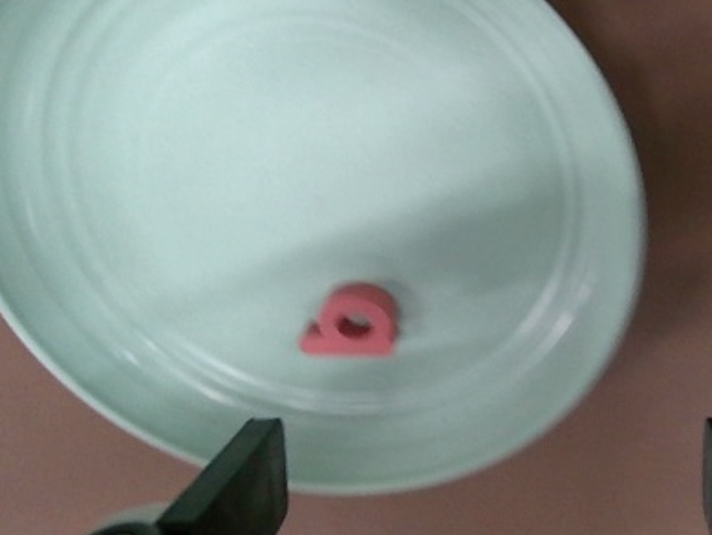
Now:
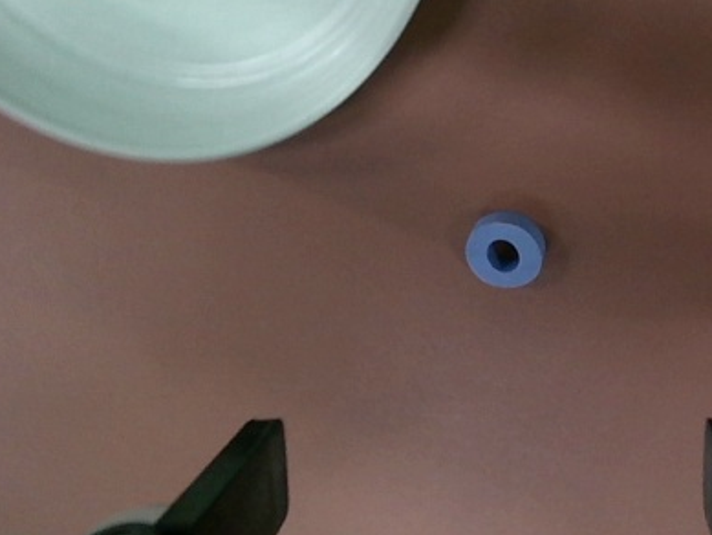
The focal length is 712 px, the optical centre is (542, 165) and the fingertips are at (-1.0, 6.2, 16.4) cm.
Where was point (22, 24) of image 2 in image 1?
[353, 418]
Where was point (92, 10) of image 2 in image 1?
[390, 372]
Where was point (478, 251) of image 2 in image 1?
out of view
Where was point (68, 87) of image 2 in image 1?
[414, 438]
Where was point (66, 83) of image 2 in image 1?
[411, 437]
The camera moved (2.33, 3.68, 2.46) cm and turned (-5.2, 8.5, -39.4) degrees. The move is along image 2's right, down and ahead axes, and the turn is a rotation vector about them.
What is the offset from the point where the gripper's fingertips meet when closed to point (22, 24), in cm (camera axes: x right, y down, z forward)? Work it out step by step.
Match in image 1: (353, 418)
Lens distortion: small
With the camera's turn undone = (353, 418) rotated by (5.2, -8.5, 39.4) degrees = (142, 147)
Parallax in y = 147 − 24 = 123 px
Pixels from centre = 147 − 165 = -18 px
Depth = (focal length × move down − pixels from centre × move ahead) ÷ parallax = (712 × 3.68 − (-18) × 2.46) ÷ 123 = (2620.16 − (-44.28)) ÷ 123 = 2664.44 ÷ 123 = 21.7 cm
Right of the camera ≈ -16.1 cm
Down from the camera ≈ -4.3 cm
From the fingertips = (right, down, depth) − fingertips = (-16.1, -4.3, 21.7) − (-1.0, 6.2, 16.4) = (-15.1, -10.5, 5.3) cm
Would closing now pinch that exact spot? no
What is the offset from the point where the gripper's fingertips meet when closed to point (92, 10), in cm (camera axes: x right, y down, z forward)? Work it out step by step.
Match in image 1: (390, 372)
Lens distortion: small
With the camera's turn undone = (390, 372) rotated by (5.2, -8.5, 39.4) degrees = (205, 134)
Parallax in y = 134 − 10 = 124 px
Pixels from centre = 134 − 165 = -31 px
Depth = (focal length × move down − pixels from centre × move ahead) ÷ parallax = (712 × 3.68 − (-31) × 2.46) ÷ 124 = (2620.16 − (-76.26)) ÷ 124 = 2696.42 ÷ 124 = 21.7 cm
Right of the camera = (x − centre x) × depth ÷ focal length = (92 − 542) × 21.7 ÷ 712 = -13.7 cm
Down from the camera = (y − centre y) × depth ÷ focal length = (10 − 165) × 21.7 ÷ 712 = -4.7 cm
From the fingertips = (right, down, depth) − fingertips = (-13.7, -4.7, 21.7) − (-1.0, 6.2, 16.4) = (-12.7, -10.9, 5.3) cm
Would closing now pinch that exact spot? no
